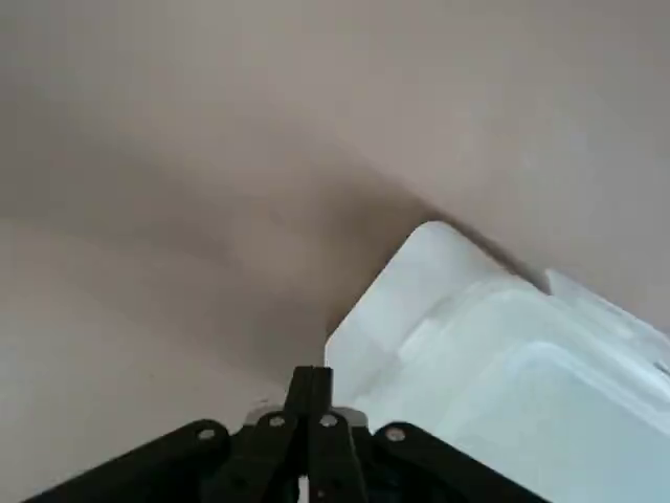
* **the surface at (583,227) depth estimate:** 28 cm
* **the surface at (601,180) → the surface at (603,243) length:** 5 cm
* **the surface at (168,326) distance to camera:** 29 cm
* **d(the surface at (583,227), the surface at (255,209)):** 23 cm
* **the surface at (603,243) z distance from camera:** 29 cm
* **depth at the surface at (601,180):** 27 cm
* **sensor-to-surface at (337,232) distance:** 27 cm
